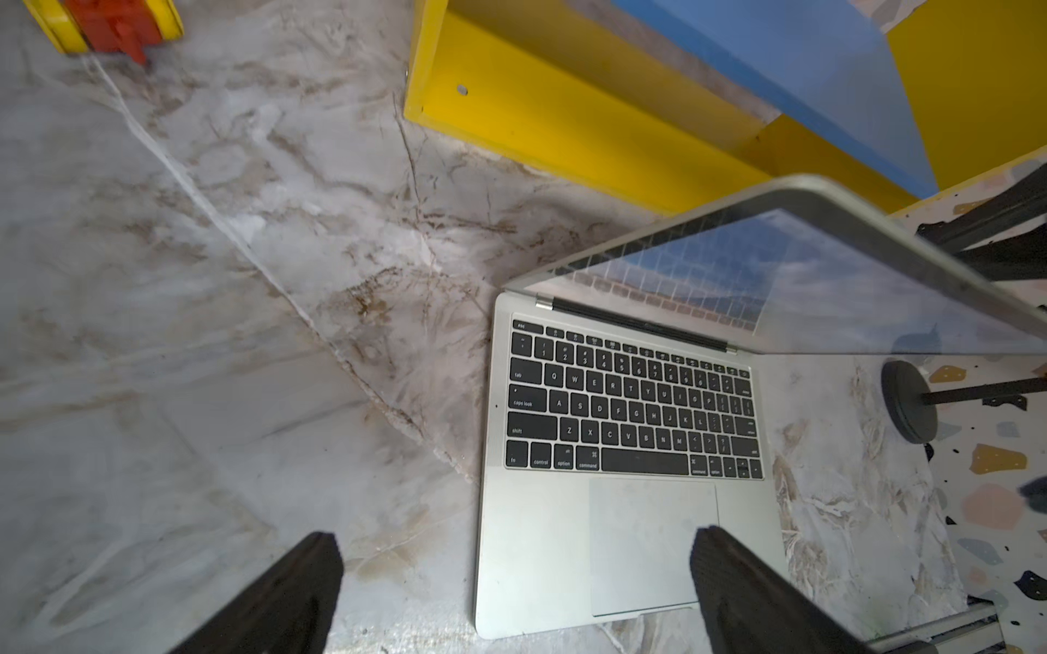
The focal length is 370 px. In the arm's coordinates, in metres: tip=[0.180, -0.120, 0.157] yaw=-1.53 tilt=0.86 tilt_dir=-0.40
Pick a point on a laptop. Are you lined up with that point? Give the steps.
Laptop: at (627, 455)
Spot straight below the gripper: (410, 493)
Offset right in the picture ≈ 0.164 m
Offset up in the picture ≈ 0.019 m
Picture right, in the arm's axes = (cos(yaw), sin(yaw)) = (cos(-1.53), sin(-1.53)) = (0.041, -0.999)
Picture up, in the arm's axes = (-sin(yaw), cos(yaw)) = (0.999, 0.041)
Move = offset right · picture right + offset up · picture up = 0.164 · (0.041, -0.999) + 0.019 · (0.999, 0.041) = (0.026, -0.163) m
Goal = tip + move = (0.180, -0.120) + (0.026, -0.163) = (0.206, -0.283) m
Distance to move = √(0.026² + (-0.163)²) = 0.165 m
Lined up (within 0.02 m)? 0.165 ≥ 0.02, so no
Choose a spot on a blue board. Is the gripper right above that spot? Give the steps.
Blue board: at (801, 50)
Spot straight below the gripper: (410, 493)
Offset right in the picture ≈ 0.236 m
Offset up in the picture ≈ 0.292 m
Picture right, in the arm's axes = (cos(yaw), sin(yaw)) = (cos(-1.53), sin(-1.53)) = (0.041, -0.999)
Picture up, in the arm's axes = (-sin(yaw), cos(yaw)) = (0.999, 0.041)
Move = offset right · picture right + offset up · picture up = 0.236 · (0.041, -0.999) + 0.292 · (0.999, 0.041) = (0.301, -0.224) m
Goal = tip + move = (0.180, -0.120) + (0.301, -0.224) = (0.481, -0.344) m
Distance to move = √(0.301² + (-0.224)²) = 0.375 m
Lined up (within 0.02 m)? 0.375 ≥ 0.02, so no
